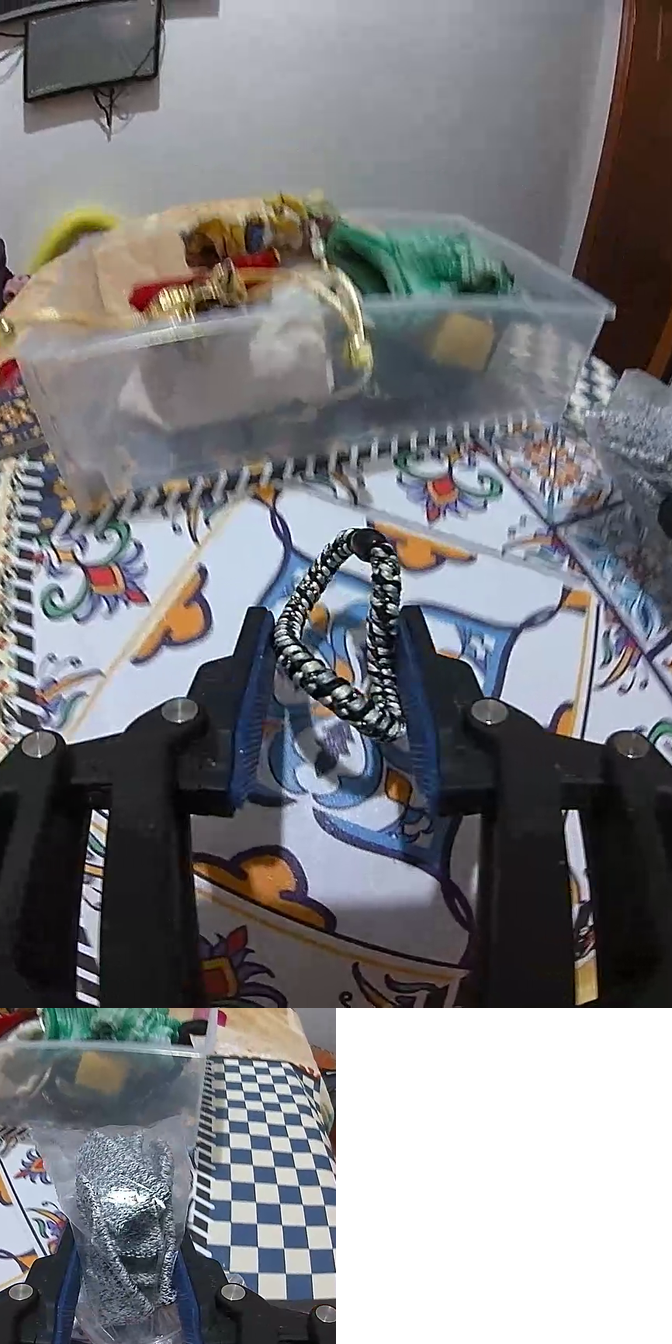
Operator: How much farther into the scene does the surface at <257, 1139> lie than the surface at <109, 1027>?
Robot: 0.046 m
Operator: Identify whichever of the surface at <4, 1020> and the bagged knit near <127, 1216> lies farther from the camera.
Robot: the surface at <4, 1020>
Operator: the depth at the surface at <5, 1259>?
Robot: 0.148 m
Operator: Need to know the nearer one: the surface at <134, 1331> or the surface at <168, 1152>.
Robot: the surface at <134, 1331>
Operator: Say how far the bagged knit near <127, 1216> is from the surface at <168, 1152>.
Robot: 0.032 m
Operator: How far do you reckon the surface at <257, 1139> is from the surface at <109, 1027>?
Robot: 0.126 m
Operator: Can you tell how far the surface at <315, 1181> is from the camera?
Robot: 0.191 m
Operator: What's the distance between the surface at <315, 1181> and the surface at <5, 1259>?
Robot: 0.191 m
